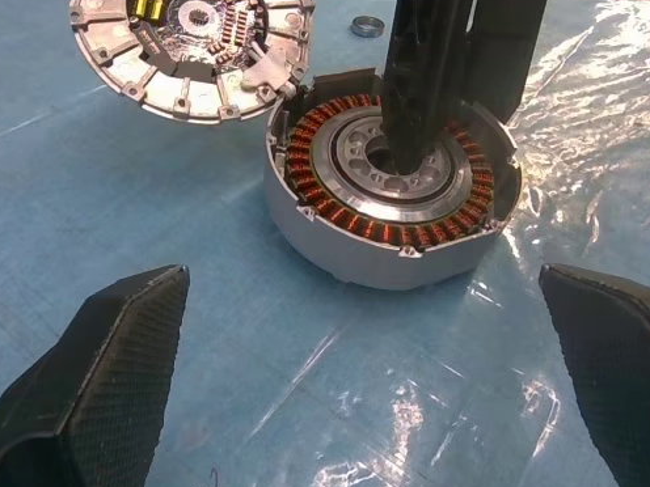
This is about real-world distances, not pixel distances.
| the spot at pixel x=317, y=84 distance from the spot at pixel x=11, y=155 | 133 millimetres. |
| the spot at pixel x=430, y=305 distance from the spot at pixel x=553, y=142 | 120 millimetres. |
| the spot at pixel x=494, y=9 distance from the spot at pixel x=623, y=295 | 127 millimetres. |
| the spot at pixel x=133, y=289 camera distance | 84 millimetres. |
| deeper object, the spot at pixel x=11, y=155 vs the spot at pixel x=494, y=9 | The spot at pixel x=11, y=155. |
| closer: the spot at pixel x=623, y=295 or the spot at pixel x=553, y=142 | The spot at pixel x=623, y=295. |
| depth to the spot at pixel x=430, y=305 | 185 millimetres. |
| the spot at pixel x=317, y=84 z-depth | 192 millimetres. |
